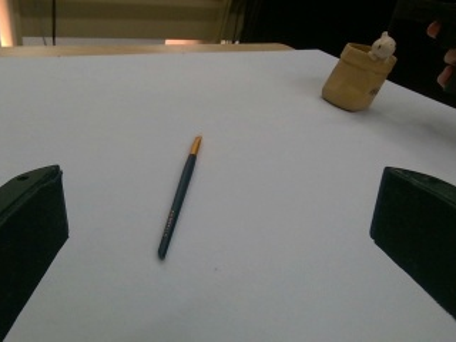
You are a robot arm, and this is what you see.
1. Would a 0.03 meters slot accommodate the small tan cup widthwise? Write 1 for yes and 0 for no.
0
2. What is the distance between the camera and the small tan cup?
0.412 meters
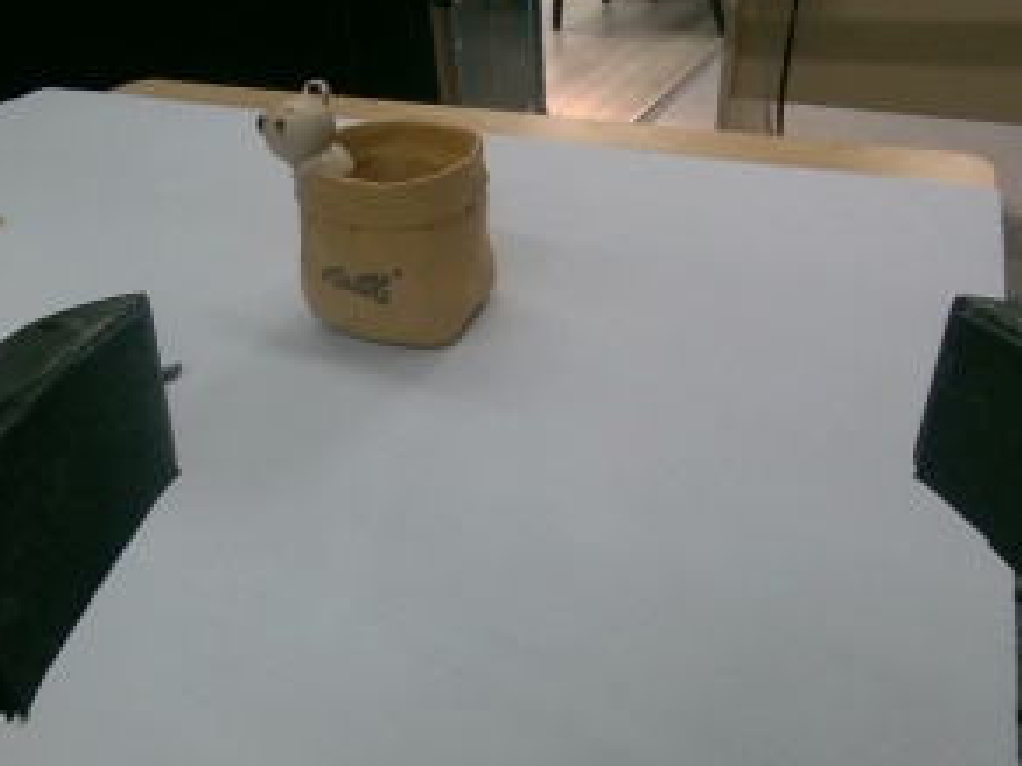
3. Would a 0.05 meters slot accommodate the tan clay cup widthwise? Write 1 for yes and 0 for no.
0
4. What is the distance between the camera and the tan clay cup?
0.297 meters
